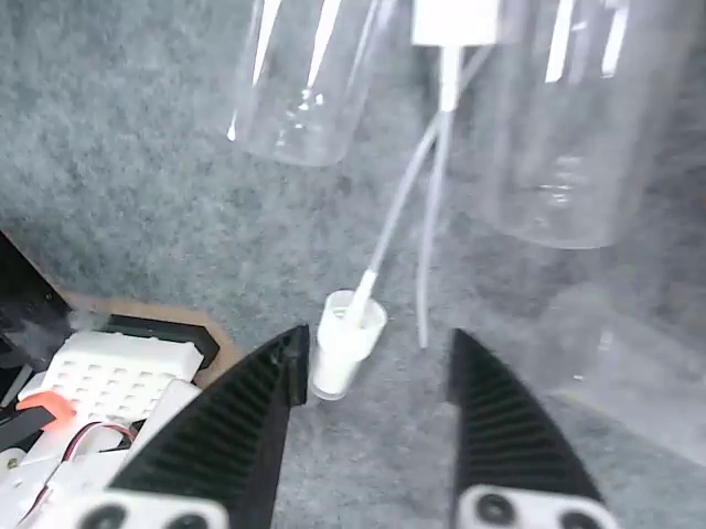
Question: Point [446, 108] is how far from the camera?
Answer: 6.1 inches.

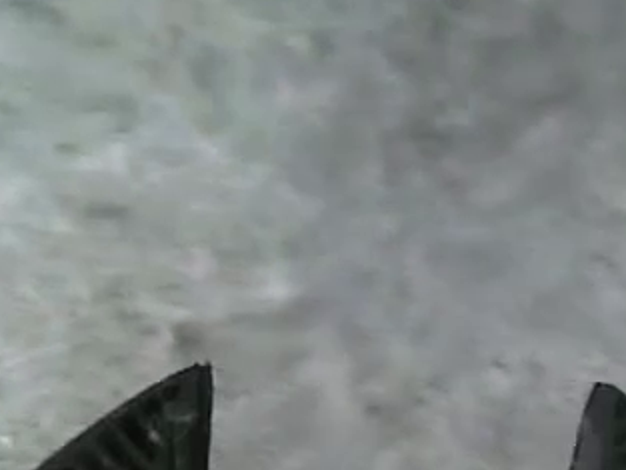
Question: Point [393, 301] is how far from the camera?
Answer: 6.2 inches.

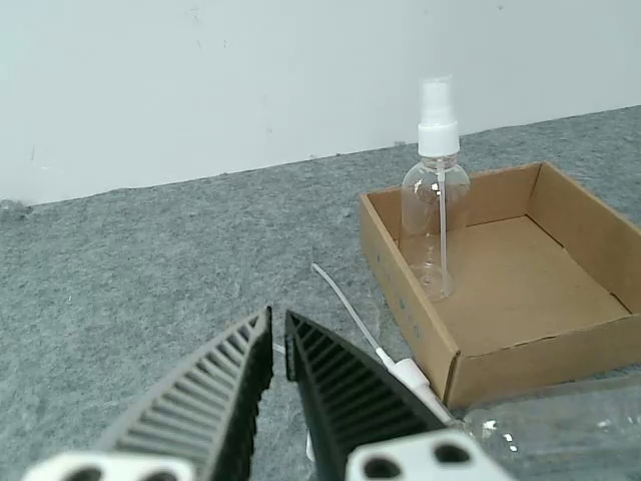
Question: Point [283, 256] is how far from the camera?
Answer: 15.0 inches.

